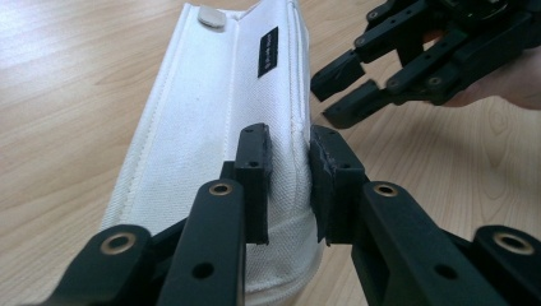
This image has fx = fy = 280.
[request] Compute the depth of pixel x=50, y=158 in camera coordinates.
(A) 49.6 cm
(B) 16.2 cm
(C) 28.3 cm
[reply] (B) 16.2 cm
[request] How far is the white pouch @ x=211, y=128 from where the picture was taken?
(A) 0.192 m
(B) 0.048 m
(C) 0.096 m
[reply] (A) 0.192 m
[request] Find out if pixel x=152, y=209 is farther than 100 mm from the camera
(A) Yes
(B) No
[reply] (A) Yes
